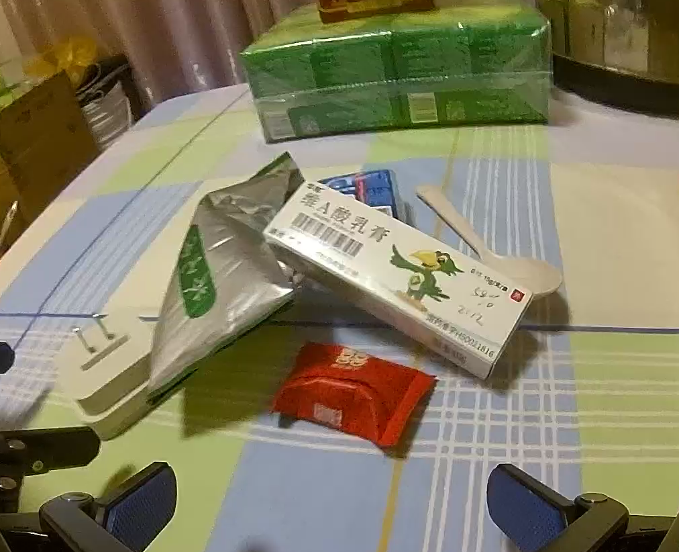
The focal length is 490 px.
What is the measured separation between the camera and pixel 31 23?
1417mm

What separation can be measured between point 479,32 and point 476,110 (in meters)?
0.071

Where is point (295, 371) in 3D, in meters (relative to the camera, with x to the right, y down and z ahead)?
(-0.020, 0.042, 0.222)

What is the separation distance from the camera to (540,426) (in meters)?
0.191

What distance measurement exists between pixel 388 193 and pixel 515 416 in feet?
0.498

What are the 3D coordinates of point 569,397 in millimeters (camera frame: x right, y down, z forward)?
(101, 50, 198)

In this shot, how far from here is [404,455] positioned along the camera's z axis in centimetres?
19.4

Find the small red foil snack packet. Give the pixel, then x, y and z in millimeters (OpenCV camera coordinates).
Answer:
(353, 397), at (6, 50, 202)

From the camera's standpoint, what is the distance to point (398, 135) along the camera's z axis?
1.394ft

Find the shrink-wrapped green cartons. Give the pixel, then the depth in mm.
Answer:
(400,64), 393 mm

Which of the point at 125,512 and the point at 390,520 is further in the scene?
the point at 390,520

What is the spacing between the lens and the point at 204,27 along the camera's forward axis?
134.3 cm

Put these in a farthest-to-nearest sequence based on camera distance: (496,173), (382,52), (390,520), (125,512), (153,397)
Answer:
(382,52) > (496,173) > (153,397) > (390,520) > (125,512)

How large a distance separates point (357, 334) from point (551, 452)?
0.114 meters

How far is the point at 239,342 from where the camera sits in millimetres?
265

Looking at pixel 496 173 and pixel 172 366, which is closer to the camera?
pixel 172 366

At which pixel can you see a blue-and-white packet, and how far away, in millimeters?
(368, 186), 304 millimeters

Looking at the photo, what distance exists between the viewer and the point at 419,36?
14.78 inches

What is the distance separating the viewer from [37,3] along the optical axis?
1378 mm

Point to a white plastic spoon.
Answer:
(529, 274)

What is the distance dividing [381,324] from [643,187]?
22.3 centimetres
